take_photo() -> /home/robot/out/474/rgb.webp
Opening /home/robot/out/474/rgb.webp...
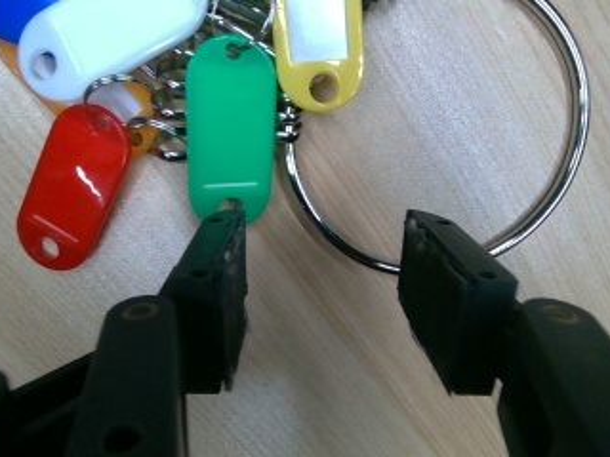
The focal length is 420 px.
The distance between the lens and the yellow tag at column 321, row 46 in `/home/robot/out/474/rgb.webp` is 99 mm.
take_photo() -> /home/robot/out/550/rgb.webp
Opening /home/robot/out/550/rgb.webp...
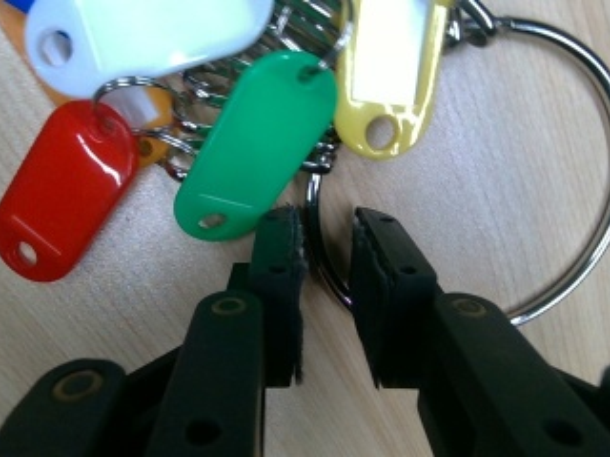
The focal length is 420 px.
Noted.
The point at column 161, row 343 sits 111 mm from the camera.
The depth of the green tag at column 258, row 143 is 88 mm.
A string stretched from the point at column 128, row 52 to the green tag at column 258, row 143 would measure 31 mm.
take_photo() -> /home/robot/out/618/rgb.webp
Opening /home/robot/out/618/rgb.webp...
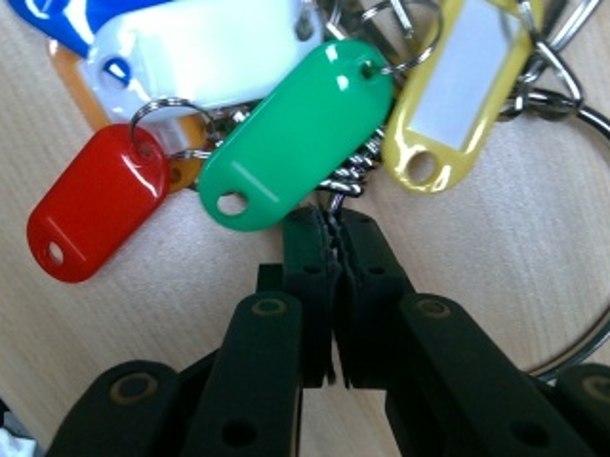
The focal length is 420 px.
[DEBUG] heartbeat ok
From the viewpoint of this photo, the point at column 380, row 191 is 106 mm away.
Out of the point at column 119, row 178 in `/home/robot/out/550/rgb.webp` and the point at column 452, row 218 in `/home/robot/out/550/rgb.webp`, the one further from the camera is the point at column 452, row 218 in `/home/robot/out/550/rgb.webp`.
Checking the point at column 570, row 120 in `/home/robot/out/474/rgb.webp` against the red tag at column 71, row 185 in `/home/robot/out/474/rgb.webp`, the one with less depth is the red tag at column 71, row 185 in `/home/robot/out/474/rgb.webp`.
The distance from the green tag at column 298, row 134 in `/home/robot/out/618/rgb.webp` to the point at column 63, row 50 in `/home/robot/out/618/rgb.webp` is 57 mm.
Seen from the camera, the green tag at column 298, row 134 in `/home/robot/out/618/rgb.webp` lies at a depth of 90 mm.
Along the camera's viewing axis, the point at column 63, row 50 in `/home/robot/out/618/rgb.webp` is 91 mm out.
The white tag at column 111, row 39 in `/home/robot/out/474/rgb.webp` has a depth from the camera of 93 mm.
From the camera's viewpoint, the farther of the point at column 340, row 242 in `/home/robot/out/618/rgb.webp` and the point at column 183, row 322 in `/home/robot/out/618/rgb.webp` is the point at column 183, row 322 in `/home/robot/out/618/rgb.webp`.
